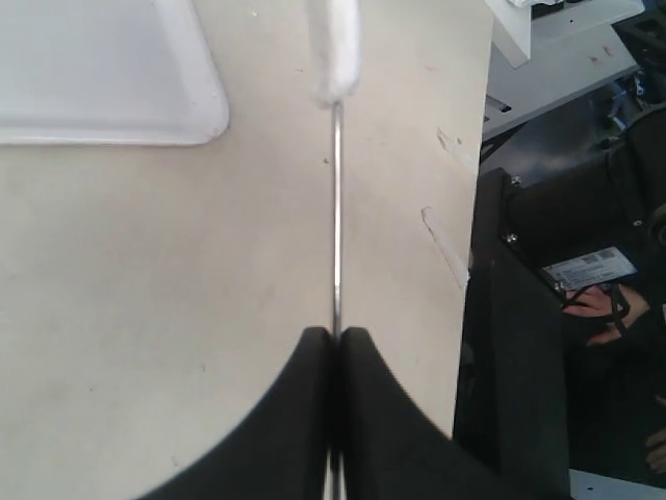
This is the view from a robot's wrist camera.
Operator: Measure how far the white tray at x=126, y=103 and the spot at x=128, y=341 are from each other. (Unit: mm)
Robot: 118mm
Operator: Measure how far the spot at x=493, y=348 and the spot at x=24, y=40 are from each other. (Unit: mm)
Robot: 340mm
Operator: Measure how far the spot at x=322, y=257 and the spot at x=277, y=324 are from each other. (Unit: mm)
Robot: 55mm
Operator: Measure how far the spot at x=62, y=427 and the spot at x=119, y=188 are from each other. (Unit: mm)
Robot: 103mm
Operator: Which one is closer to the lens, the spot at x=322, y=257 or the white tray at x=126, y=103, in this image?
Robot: The white tray at x=126, y=103
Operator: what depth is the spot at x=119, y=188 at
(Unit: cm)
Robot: 23.7cm
